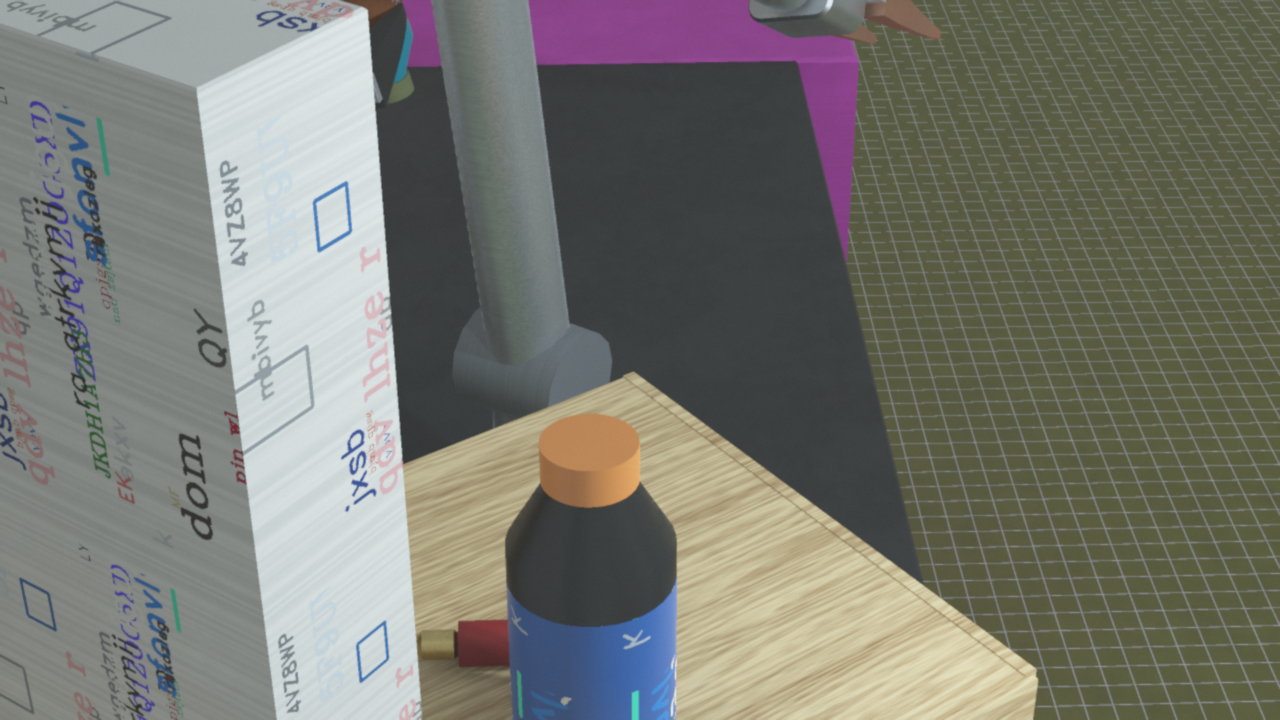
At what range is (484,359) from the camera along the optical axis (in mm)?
1193

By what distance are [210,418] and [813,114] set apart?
4.754 ft

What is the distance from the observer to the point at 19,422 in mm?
523

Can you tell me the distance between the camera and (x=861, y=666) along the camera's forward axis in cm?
70.5

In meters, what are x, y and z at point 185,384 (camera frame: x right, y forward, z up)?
(-0.105, 0.474, -0.006)

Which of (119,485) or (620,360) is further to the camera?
(620,360)

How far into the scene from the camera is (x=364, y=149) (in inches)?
18.74

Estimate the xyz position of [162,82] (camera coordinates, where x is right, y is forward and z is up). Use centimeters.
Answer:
(-10.0, 42.9, 5.8)

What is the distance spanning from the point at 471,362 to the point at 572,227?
406 mm

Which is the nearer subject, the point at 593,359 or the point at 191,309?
the point at 191,309

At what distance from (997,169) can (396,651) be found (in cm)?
294.9

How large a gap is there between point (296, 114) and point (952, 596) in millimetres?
2079

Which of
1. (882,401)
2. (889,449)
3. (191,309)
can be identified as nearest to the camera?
(191,309)

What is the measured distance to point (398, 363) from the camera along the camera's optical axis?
4.665ft

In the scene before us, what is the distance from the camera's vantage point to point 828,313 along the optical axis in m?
1.478

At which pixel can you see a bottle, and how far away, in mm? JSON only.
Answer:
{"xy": [591, 583], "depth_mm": 605}

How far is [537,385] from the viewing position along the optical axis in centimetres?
117.4

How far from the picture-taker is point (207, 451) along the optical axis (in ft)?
1.577
